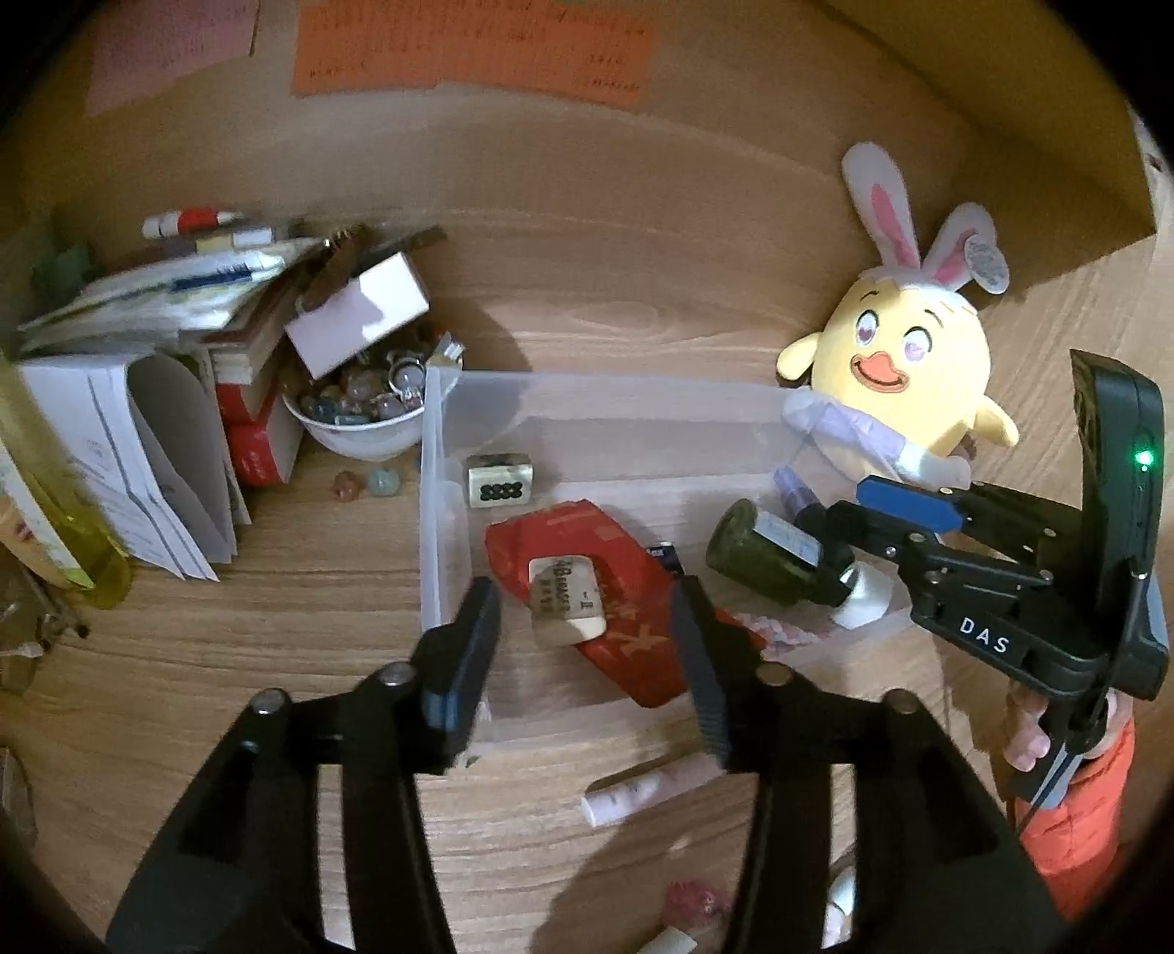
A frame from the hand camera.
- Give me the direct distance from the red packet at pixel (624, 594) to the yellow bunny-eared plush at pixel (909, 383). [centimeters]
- approx 25.2 centimeters
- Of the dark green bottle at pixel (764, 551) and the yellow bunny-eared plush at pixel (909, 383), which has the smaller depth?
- Going with the dark green bottle.
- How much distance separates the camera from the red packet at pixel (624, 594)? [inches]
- Approximately 6.6 inches.
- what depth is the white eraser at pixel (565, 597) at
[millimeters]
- Somewhere near 146 millimeters.
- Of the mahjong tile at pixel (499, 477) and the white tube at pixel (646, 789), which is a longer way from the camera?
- The mahjong tile, it's more distant.
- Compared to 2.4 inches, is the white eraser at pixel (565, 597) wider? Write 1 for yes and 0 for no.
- 0
